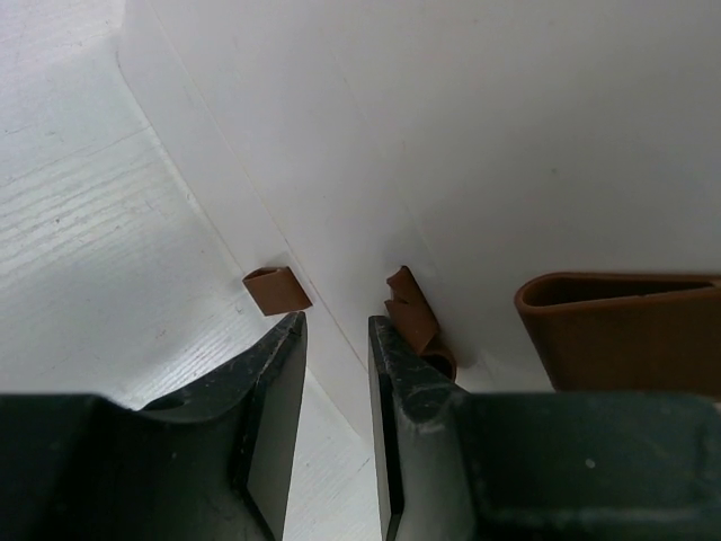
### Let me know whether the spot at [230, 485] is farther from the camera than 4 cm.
Yes

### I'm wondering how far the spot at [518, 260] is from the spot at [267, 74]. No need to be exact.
Just about 9 cm.

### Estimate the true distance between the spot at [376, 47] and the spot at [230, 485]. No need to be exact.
Close to 9 cm.

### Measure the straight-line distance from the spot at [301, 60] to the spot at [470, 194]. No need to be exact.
6 cm or so.

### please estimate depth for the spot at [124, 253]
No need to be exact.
Depth: 20 cm.

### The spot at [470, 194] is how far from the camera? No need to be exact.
9 cm, roughly.

